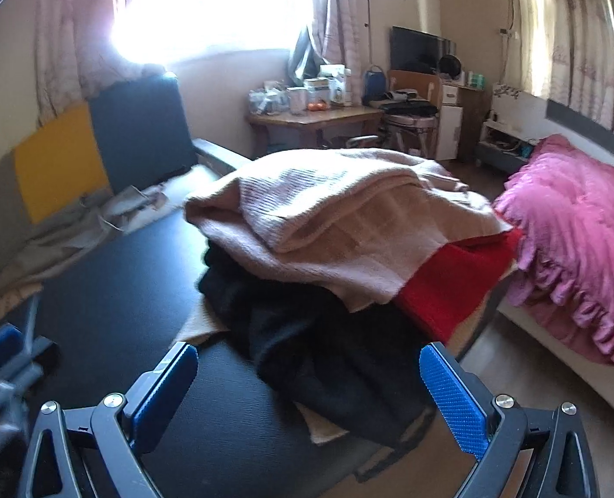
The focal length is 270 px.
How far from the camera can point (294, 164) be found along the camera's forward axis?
32.1 centimetres

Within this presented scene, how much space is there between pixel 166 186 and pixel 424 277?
0.866 meters

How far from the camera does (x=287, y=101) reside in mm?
1211

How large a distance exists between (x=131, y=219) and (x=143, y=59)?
0.696m

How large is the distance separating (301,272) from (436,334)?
146 millimetres

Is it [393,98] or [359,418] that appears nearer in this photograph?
[359,418]

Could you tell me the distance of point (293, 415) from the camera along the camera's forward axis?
8.41 inches

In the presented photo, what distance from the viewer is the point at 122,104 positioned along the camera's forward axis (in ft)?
2.442

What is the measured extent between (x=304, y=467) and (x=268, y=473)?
32 mm

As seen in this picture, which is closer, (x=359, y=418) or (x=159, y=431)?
(x=159, y=431)

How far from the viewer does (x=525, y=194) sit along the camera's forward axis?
22.48 inches

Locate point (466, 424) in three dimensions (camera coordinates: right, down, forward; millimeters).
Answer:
(51, 55, 61)

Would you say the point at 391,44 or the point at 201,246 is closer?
the point at 201,246

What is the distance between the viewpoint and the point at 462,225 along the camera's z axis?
0.319 m

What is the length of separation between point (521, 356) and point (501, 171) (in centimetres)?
199.5

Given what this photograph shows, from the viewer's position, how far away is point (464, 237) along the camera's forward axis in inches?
12.54

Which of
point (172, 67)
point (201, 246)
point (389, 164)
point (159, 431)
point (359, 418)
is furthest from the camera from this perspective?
point (172, 67)

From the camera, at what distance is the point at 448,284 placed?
0.270 metres

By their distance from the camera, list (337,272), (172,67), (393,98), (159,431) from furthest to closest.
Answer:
(393,98), (172,67), (337,272), (159,431)

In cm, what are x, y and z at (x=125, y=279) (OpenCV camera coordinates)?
(-30.8, 4.8, 38.1)

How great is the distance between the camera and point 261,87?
129.5 centimetres

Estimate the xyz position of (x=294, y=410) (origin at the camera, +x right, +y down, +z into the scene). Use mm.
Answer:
(-12, 150, 217)

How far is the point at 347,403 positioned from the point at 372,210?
0.197 metres
